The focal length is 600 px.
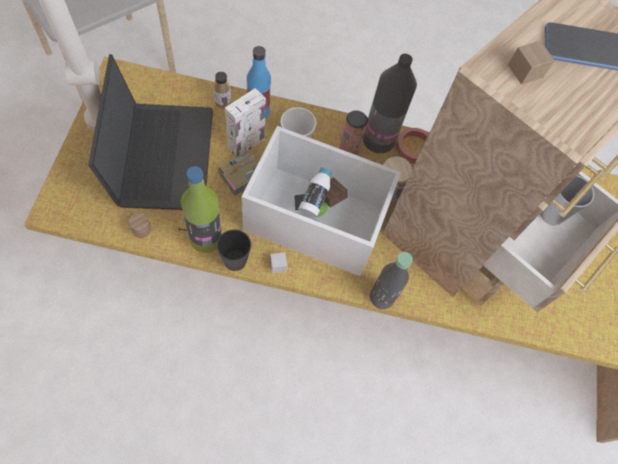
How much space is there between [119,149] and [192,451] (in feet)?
3.406

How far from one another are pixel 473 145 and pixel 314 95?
1649mm

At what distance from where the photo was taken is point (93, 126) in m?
1.487

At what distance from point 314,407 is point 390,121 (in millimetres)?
1052

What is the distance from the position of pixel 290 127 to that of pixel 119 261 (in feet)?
3.199

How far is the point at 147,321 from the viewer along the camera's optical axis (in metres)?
2.098

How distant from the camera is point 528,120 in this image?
0.894 m

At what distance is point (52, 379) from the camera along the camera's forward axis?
6.525 feet

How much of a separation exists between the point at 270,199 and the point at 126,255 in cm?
93.7

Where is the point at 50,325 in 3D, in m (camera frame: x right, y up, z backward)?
(-0.891, -0.321, -2.064)

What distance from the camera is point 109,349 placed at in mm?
2046

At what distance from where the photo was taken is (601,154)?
257.1 centimetres

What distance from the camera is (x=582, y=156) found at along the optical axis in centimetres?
87.4

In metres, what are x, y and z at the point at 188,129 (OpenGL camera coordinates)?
(-0.309, 0.261, -1.529)

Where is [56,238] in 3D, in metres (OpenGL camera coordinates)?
(-0.930, -0.024, -2.200)

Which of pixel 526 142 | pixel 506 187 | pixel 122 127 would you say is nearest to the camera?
pixel 526 142

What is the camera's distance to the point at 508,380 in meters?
2.116

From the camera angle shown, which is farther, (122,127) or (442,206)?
(122,127)

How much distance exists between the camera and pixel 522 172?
3.161 ft

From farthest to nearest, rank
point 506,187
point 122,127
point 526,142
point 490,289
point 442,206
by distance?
point 122,127, point 490,289, point 442,206, point 506,187, point 526,142

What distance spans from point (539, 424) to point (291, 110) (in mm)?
1395

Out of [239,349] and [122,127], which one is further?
[239,349]
